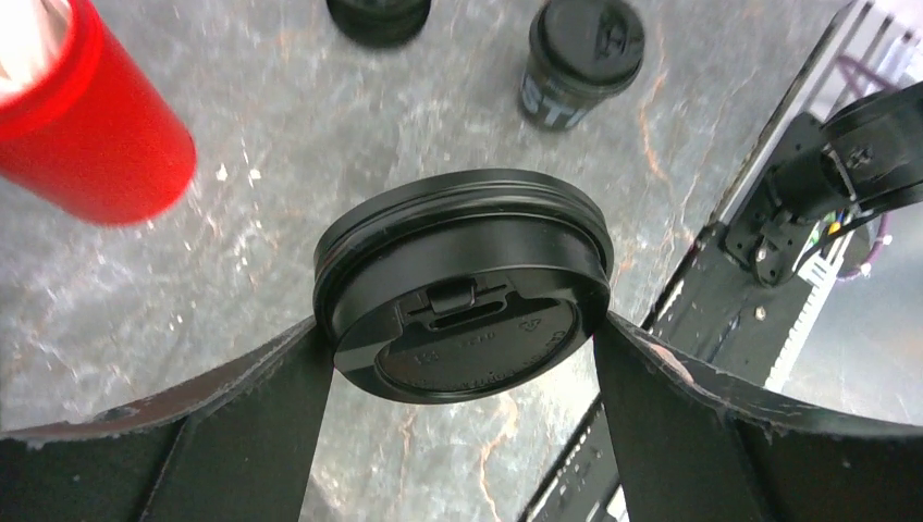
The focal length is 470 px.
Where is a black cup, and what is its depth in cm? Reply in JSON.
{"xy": [588, 32], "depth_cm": 34.7}
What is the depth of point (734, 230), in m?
0.441
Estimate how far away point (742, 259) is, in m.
0.436
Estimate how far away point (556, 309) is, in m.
0.126
